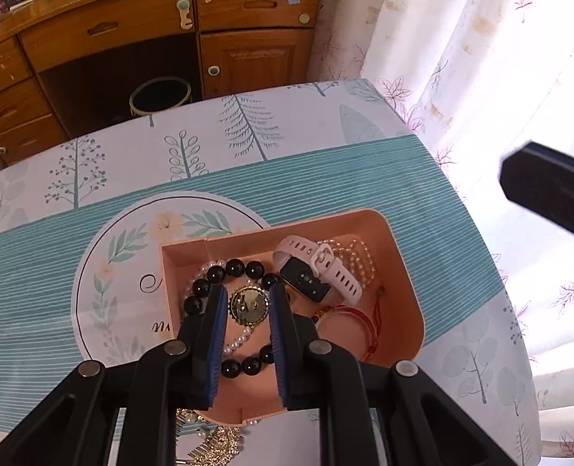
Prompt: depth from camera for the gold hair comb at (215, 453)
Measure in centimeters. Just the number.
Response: 16.9

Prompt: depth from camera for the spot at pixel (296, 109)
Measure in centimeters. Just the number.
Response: 33.3

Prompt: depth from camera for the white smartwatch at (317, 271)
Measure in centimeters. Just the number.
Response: 18.8

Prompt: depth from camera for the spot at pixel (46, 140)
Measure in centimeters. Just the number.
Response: 67.2

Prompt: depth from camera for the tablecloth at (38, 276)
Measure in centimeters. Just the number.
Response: 19.9

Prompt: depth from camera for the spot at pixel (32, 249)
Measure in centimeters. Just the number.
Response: 20.9

